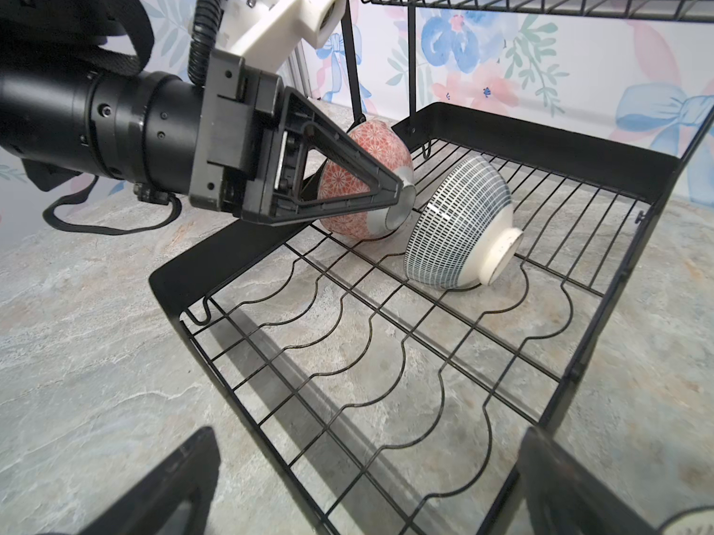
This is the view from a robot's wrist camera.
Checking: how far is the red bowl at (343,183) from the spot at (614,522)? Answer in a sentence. From the red bowl at (343,183) to the spot at (614,522) it is 258 mm.
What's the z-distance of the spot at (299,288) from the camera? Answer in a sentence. As far as I can tell, the spot at (299,288) is 337 mm from the camera.
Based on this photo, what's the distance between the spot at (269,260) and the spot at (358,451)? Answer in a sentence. The spot at (358,451) lies at a distance from the spot at (269,260) of about 221 mm.
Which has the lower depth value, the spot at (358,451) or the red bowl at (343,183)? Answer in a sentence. Out of the spot at (358,451) and the red bowl at (343,183), closest to the camera is the spot at (358,451).
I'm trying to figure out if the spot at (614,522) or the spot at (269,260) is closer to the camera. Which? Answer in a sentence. Of the spot at (614,522) and the spot at (269,260), the one in front from the camera's view is the spot at (614,522).
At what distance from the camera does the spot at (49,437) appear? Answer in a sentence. The camera is separated from the spot at (49,437) by 275 mm.
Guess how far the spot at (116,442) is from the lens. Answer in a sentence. From where the picture was taken, the spot at (116,442) is about 263 mm away.
